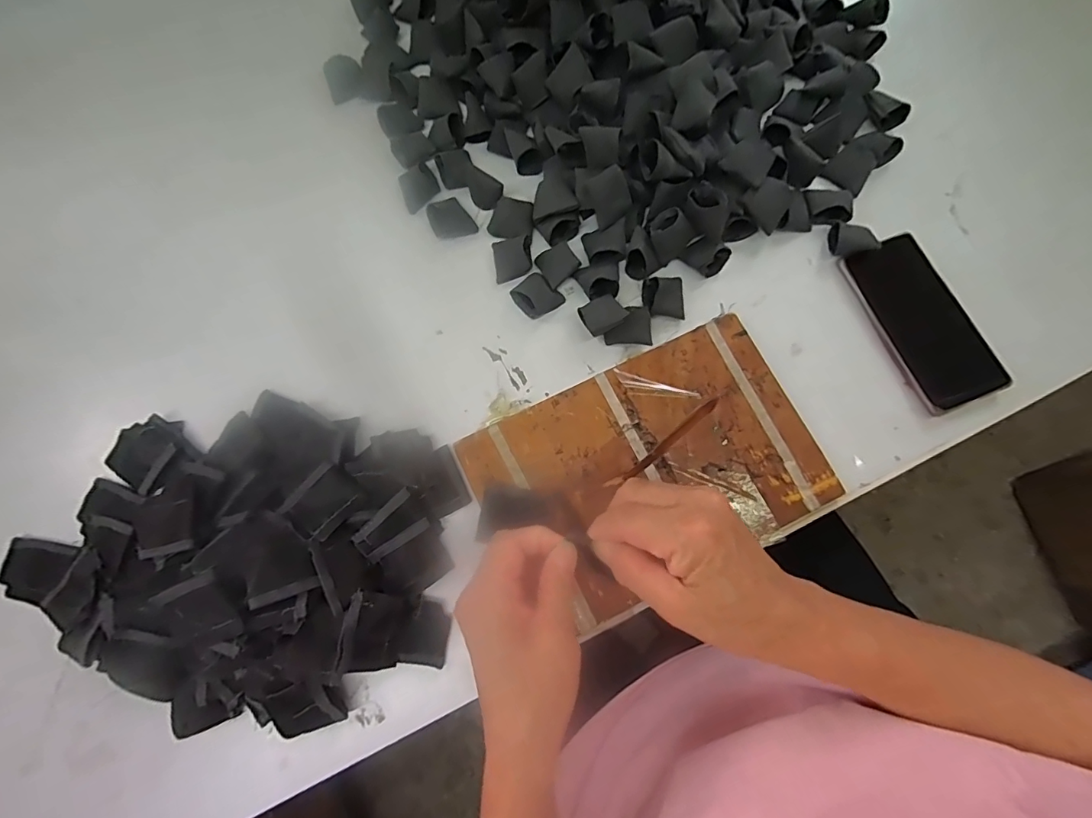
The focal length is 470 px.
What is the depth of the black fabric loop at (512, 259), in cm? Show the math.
Edges: (511, 238), (511, 281)
Physical span across the line of sight ≈ 4.0 cm
Span in the image = 281 - 238 = 43 px
Depth = focal length × physical span / span in the image = 470 × 4.0 / 43 = 43.7 cm
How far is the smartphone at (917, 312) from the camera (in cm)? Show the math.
Edges: (870, 248), (974, 399)
Physical span across the line of sight ≈ 16.1 cm
Span in the image = √((974 - 870)² + (399 - 248)²) = 183 px
Depth = focal length × physical span / span in the image = 470 × 16.1 / 183 = 41.3 cm
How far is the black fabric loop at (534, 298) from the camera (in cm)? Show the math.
Edges: (525, 277), (554, 309)
Physical span across the line of sight ≈ 4.0 cm
Span in the image = √((554 - 525)² + (309 - 277)²) = 43 px
Depth = focal length × physical span / span in the image = 470 × 4.0 / 43 = 43.7 cm
